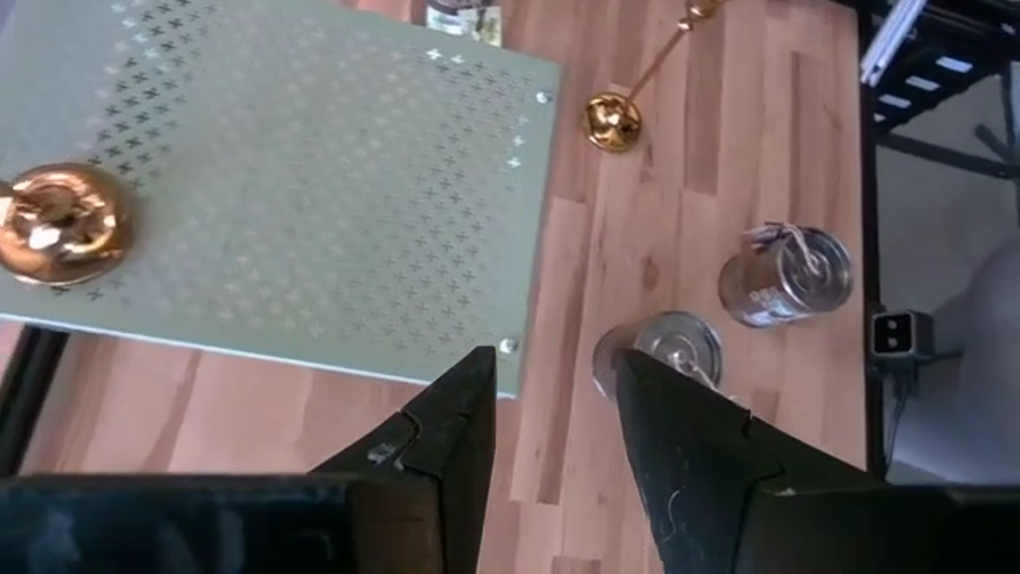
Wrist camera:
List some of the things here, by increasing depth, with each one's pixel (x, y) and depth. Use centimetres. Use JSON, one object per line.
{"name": "shiny copper bell", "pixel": [61, 224], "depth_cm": 25.2}
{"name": "perforated green metal board", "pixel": [321, 184], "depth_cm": 30.5}
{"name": "metal tin can", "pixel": [681, 340], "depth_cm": 40.6}
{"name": "metal tin can", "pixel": [802, 273], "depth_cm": 44.7}

